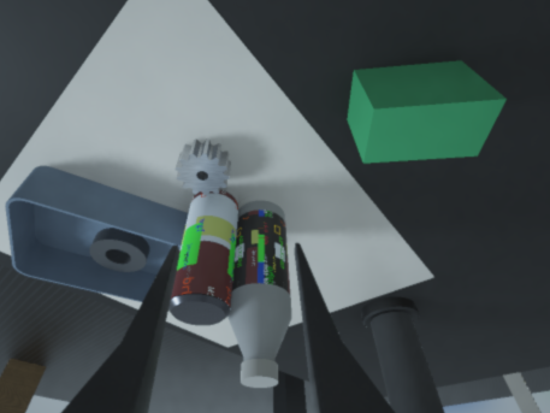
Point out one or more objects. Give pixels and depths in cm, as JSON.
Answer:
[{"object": "bottle", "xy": [260, 290], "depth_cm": 26.6}, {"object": "can", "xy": [206, 260], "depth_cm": 26.1}, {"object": "block", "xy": [421, 112], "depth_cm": 20.9}, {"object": "gear", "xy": [206, 161], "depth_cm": 27.9}, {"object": "tray", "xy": [71, 237], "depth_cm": 37.8}]

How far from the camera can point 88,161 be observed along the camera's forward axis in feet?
0.990

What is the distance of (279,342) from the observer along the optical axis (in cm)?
25.8

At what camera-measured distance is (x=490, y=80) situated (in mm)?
263

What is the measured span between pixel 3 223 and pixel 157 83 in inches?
11.43

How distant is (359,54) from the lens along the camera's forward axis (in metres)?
0.244

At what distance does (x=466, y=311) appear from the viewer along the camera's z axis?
0.546m

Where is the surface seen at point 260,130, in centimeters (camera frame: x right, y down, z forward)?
(-1.5, -6.9, 28.6)

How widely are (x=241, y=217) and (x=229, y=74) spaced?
0.149 m

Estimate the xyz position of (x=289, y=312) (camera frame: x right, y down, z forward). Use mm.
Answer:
(11, 94, 271)

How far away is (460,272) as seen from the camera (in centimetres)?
46.1

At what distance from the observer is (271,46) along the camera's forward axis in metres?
0.237

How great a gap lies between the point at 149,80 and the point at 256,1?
4.03 inches

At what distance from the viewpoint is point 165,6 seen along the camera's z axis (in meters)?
0.215
